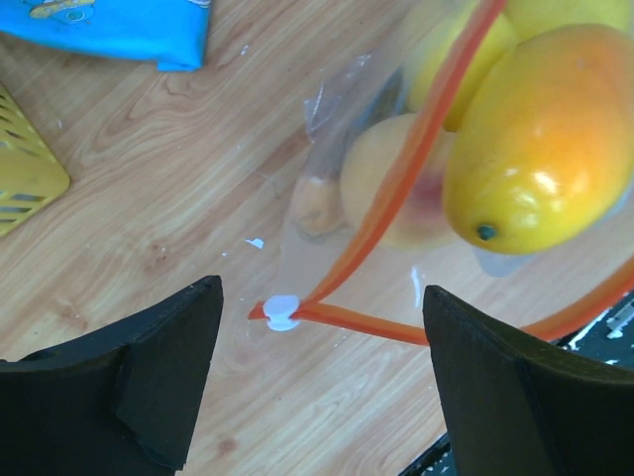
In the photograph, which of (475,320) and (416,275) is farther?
(416,275)

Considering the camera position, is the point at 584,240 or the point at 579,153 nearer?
the point at 579,153

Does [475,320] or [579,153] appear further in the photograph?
[579,153]

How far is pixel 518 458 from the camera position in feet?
0.254

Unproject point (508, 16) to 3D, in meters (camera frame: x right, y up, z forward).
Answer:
(0.100, 0.121, 0.206)

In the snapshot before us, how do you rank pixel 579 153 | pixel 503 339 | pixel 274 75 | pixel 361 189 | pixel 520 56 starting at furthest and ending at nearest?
1. pixel 274 75
2. pixel 361 189
3. pixel 520 56
4. pixel 579 153
5. pixel 503 339

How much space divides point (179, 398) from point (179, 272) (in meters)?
0.228

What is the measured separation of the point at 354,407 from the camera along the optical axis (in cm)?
32.5

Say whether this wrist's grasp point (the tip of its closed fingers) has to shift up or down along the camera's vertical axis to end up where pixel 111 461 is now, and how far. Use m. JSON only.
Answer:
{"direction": "down", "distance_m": 0.026}

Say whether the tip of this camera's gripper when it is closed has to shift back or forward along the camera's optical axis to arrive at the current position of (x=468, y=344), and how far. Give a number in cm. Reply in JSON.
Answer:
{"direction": "back", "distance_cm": 4.6}

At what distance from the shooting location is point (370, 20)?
320 mm

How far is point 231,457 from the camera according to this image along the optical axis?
325mm

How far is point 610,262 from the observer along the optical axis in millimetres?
324

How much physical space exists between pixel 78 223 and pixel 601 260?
442mm

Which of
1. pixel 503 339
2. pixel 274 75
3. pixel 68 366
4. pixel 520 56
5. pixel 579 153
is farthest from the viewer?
pixel 274 75

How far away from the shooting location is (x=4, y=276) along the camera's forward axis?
1.057ft

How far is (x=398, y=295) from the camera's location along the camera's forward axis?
0.324 metres

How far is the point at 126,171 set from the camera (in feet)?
1.054

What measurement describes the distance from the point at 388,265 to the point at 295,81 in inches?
6.73

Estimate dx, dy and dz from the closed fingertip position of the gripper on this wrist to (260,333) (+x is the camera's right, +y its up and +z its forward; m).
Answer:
(-0.052, -0.059, 0.174)

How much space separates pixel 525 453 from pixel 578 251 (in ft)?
1.006

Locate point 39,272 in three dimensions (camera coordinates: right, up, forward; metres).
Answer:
(-0.239, -0.026, 0.322)

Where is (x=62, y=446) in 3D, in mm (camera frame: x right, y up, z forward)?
(-44, -35, 64)

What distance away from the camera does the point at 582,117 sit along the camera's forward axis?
0.446ft

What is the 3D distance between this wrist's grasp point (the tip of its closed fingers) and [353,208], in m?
0.084

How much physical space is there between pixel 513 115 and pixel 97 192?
0.316 m

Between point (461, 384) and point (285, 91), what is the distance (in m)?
0.278
